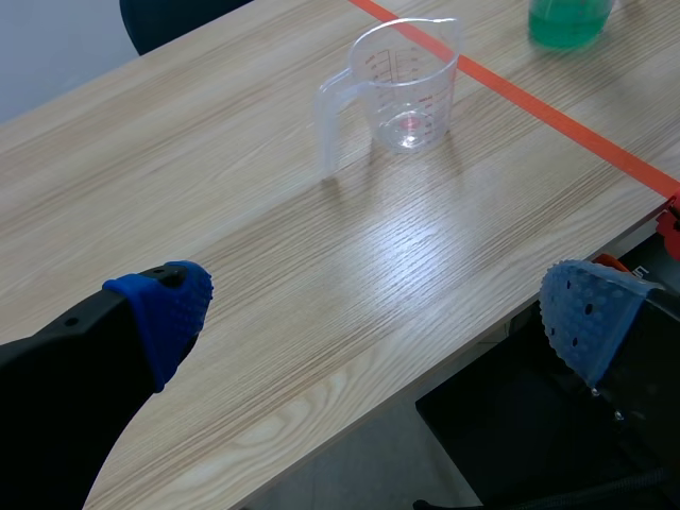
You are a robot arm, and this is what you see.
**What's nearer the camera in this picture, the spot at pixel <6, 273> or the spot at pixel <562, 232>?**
spot at pixel <562, 232>

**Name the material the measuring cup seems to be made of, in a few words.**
Clear plastic

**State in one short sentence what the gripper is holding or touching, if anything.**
The gripper isn't holding anything.

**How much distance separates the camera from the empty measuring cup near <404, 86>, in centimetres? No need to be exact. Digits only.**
32

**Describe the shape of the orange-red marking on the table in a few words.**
A long, straight, narrow strip

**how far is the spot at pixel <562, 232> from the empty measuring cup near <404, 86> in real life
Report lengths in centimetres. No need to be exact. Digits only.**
16

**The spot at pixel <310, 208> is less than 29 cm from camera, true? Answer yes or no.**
no

